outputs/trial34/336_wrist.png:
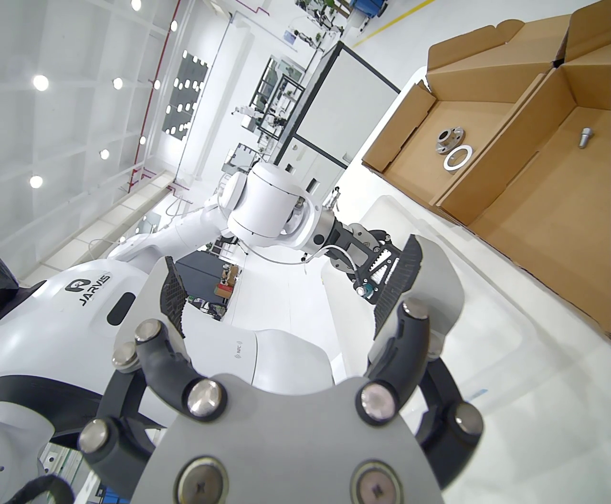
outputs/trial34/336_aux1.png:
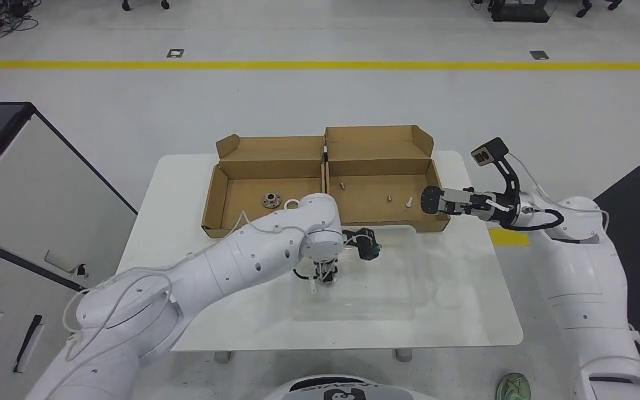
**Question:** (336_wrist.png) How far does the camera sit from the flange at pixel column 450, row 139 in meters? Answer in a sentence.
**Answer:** From where the picture was taken, the flange at pixel column 450, row 139 is about 0.41 metres away.

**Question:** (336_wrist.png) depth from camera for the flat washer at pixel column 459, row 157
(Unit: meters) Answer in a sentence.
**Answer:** The camera sees the flat washer at pixel column 459, row 157 at a depth of 0.39 metres.

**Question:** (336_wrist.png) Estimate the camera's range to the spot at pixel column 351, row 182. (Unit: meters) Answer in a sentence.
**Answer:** The z-distance from the camera to the spot at pixel column 351, row 182 is 0.76 metres.

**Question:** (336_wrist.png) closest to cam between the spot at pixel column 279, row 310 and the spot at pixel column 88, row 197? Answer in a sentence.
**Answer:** In the depth comparison of the spot at pixel column 279, row 310 and the spot at pixel column 88, row 197, the closer one is the spot at pixel column 279, row 310.

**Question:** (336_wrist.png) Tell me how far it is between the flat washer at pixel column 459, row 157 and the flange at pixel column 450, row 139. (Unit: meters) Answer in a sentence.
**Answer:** As the crow flies, the flat washer at pixel column 459, row 157 to the flange at pixel column 450, row 139 is 0.05 metres.

